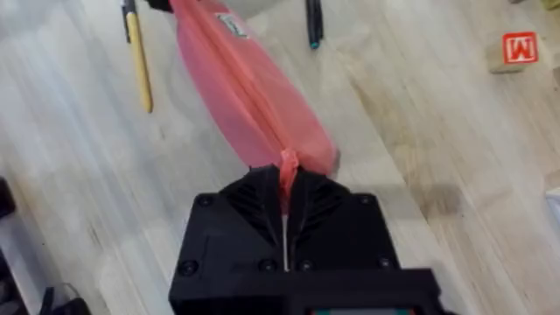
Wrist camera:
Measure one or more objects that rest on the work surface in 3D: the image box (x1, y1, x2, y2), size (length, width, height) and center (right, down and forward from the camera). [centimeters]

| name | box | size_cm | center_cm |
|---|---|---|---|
| wooden letter block | [486, 32, 538, 74] | [3.4, 3.4, 3.0] | [22.5, -10.0, 31.1] |

